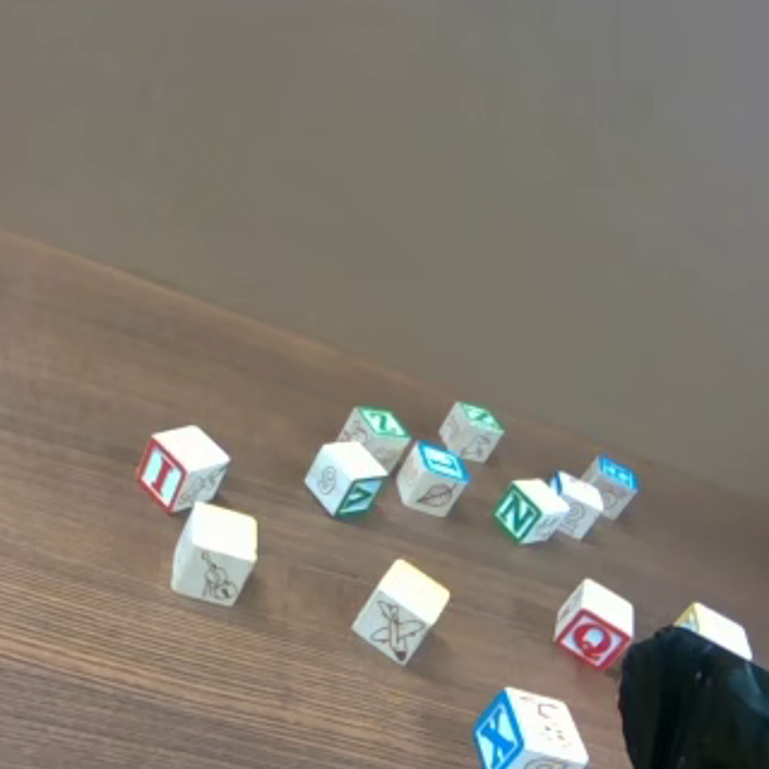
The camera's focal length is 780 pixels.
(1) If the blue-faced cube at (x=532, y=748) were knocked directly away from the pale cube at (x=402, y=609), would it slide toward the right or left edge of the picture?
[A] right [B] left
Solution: A
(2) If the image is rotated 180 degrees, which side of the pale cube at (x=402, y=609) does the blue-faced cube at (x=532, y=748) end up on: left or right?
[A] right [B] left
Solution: B
